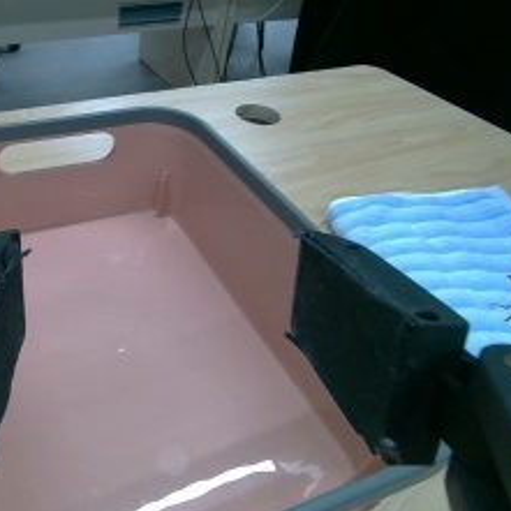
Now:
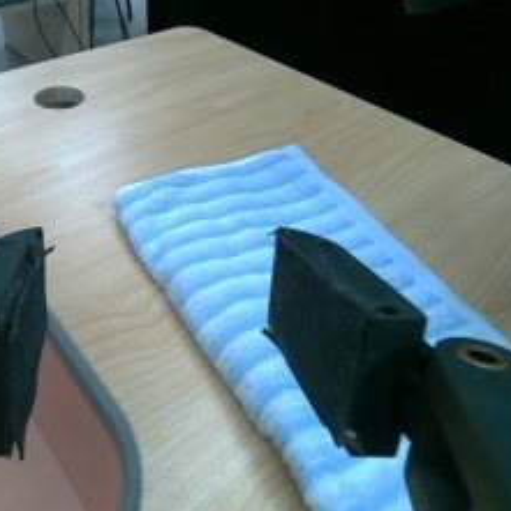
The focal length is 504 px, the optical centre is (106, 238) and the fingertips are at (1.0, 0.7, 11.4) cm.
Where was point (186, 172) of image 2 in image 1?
[394, 194]
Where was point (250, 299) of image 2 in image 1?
[467, 307]
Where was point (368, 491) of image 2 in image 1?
out of view
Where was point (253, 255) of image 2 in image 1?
[466, 274]
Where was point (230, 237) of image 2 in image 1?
[441, 255]
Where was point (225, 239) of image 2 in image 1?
[437, 256]
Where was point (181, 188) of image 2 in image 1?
[391, 208]
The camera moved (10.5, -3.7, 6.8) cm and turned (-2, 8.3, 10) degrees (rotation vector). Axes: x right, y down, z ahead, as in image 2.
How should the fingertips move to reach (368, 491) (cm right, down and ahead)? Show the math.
In image 1: out of view, so can't triangulate
Depth by eye ≈ 20.5 cm
Right of the camera ≈ 10.8 cm
Down from the camera ≈ 10.4 cm
Offset = (right, down, depth) - fingertips = (10.8, 10.4, 20.5) - (1.0, 0.7, 11.4) = (9.8, 9.7, 9.1) cm
Between the fingers? no
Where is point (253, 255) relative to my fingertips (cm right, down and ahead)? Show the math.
In image 1: (466, 274)
Lens distortion: small
Without the rotation = (466, 274) rotated by (2, -8.3, -10) degrees = (365, 202)
Disparity in x = 365 - 253 = 112 px
Pixels from centre = 365 - 106 = 259 px
Depth = (focal length × move right - pixels from centre × move ahead) / disparity = (504 × 10.5 - 259 × 6.8) / 112 = (5292 - 1761.2) / 112 = 3530.8 / 112 = 31.5 cm
Right of the camera = (x - centre x) × depth / focal length = (253 - 106) × 31.5 / 504 = 9.2 cm
Down from the camera = (y - centre y) × depth / focal length = (255 - 238) × 31.5 / 504 = 1.1 cm
Offset = (right, down, depth) - fingertips = (9.2, 1.1, 31.5) - (1.0, 0.7, 11.4) = (8.2, 0.4, 20.1) cm
Between the fingers? no
